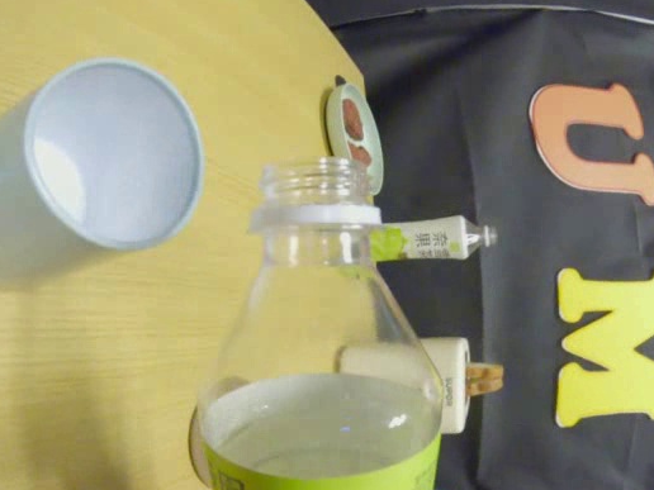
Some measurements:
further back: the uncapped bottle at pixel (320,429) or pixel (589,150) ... Pixel (589,150).
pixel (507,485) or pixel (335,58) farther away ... Pixel (335,58).
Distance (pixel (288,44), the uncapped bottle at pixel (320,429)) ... 0.66 meters.
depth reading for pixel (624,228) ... 0.65 meters.
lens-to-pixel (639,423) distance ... 0.57 meters.
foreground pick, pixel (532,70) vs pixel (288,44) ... Pixel (288,44).
